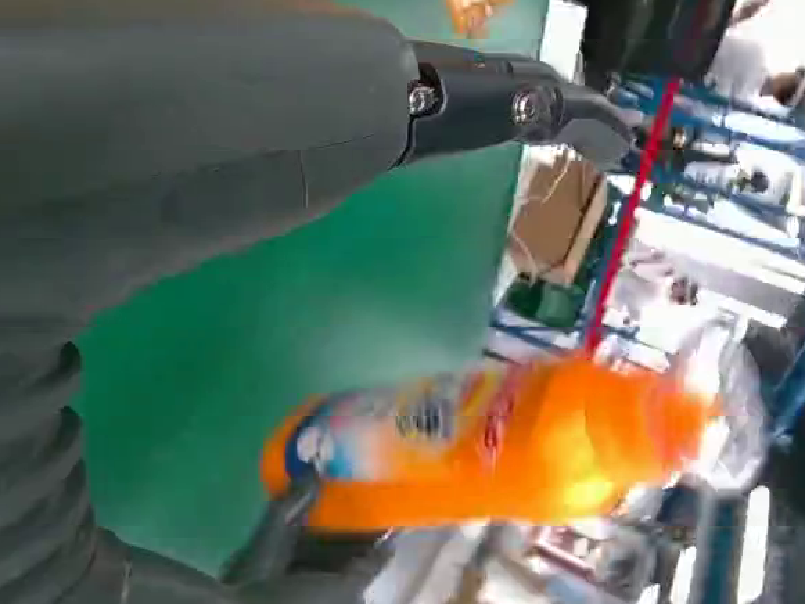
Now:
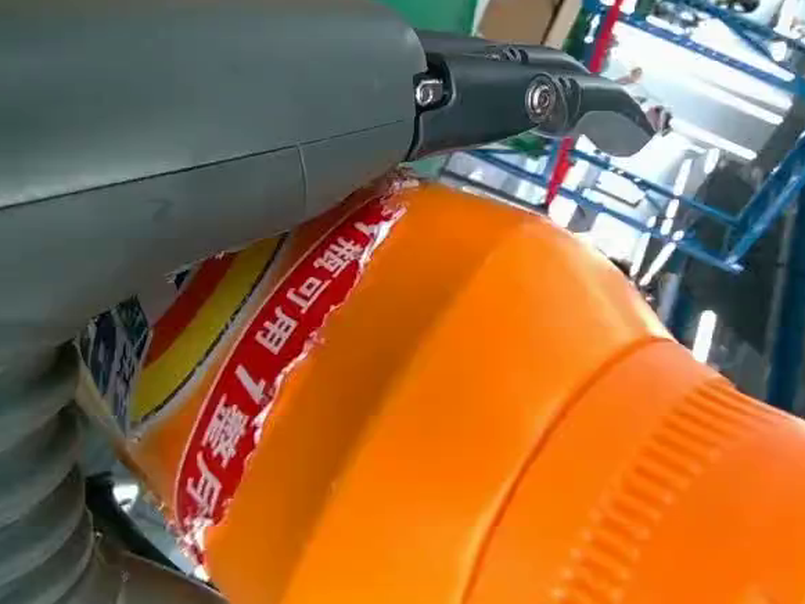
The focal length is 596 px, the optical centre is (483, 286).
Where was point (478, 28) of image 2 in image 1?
[512, 228]
